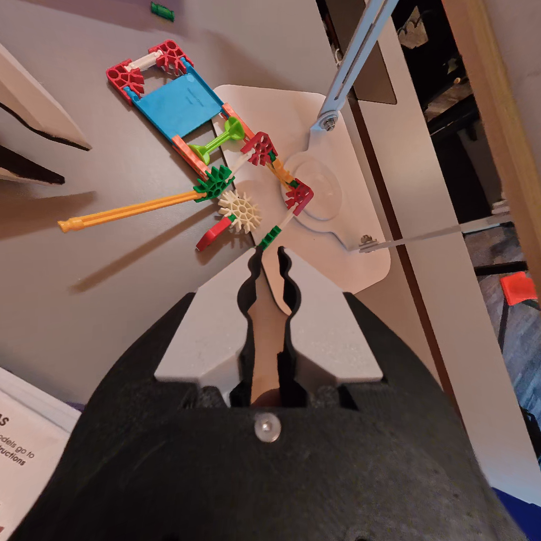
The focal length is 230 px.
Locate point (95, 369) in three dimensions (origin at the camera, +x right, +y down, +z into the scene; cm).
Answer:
(-10.7, 6.0, 13.9)

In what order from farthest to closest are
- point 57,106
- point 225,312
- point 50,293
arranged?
point 50,293, point 57,106, point 225,312

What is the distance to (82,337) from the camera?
0.138 m

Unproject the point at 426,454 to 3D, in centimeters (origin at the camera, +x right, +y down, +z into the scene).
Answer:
(3.2, 3.7, 4.6)

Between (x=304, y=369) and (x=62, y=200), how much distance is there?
0.582ft

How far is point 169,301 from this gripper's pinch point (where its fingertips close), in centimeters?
8.3

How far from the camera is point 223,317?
0.268 ft

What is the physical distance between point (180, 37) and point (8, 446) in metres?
0.302

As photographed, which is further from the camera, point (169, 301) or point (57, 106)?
point (169, 301)

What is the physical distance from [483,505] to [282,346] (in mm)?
160

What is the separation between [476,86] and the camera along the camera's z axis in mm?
90

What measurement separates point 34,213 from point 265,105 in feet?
0.682

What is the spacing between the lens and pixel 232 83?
0.706 feet

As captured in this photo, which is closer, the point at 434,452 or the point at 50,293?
the point at 434,452

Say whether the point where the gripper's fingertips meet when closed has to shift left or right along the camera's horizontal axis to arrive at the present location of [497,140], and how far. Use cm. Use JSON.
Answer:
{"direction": "right", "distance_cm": 8.7}

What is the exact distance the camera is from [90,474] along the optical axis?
45mm

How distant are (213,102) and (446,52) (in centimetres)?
179.1

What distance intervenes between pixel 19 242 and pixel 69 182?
46 mm

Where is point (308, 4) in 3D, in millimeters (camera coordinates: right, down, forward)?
(47, -332, 282)

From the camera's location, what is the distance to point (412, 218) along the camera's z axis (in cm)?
31.7

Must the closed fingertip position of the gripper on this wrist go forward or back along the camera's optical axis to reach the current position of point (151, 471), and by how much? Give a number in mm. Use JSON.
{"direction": "back", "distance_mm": 110}

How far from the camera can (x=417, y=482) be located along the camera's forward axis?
42mm

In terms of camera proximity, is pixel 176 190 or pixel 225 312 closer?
pixel 225 312

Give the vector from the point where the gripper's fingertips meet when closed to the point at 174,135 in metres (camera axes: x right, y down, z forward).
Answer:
(-0.075, -0.089, 0.023)

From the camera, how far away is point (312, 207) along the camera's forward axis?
222 millimetres

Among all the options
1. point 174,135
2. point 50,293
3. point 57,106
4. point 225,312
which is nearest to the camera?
point 225,312

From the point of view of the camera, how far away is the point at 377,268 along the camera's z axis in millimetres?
262
